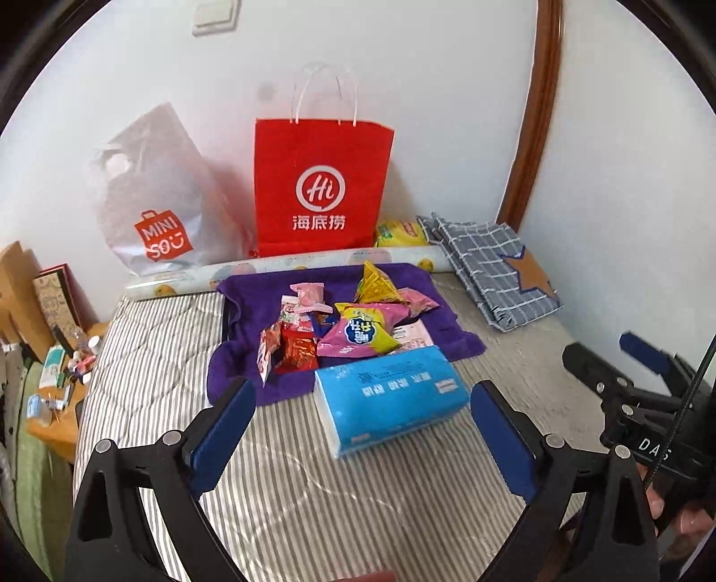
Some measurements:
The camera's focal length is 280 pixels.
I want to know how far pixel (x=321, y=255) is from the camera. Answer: 47.6 cm
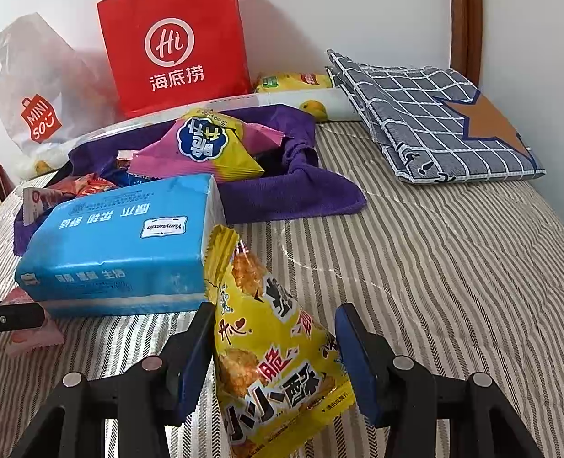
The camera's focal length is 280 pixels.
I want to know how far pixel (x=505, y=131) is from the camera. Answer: 30.5 cm
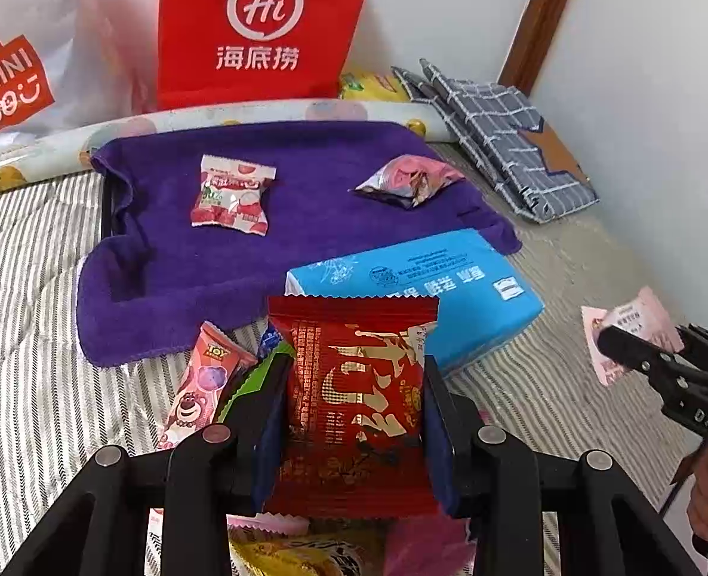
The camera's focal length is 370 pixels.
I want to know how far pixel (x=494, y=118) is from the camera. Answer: 52.2 cm
